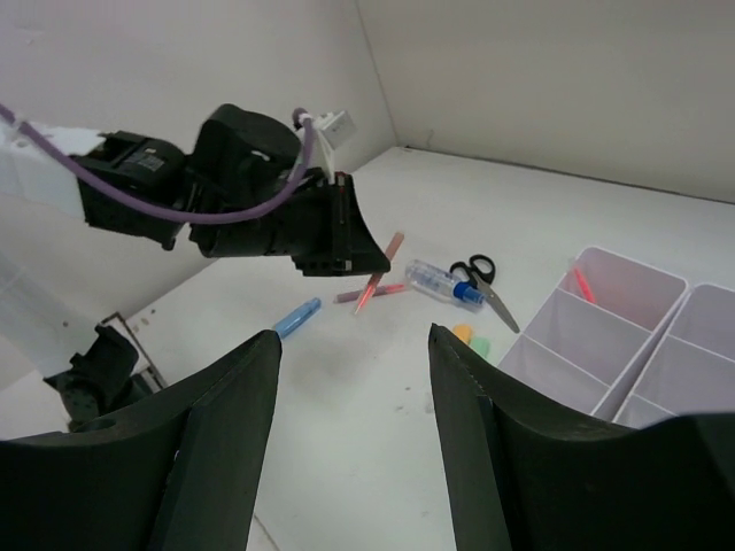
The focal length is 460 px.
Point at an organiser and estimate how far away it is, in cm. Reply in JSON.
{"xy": [580, 352], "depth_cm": 44.5}
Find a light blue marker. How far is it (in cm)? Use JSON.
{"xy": [294, 320], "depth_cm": 66.2}
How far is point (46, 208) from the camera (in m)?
0.706
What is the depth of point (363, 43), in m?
0.995
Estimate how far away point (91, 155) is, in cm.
34.6
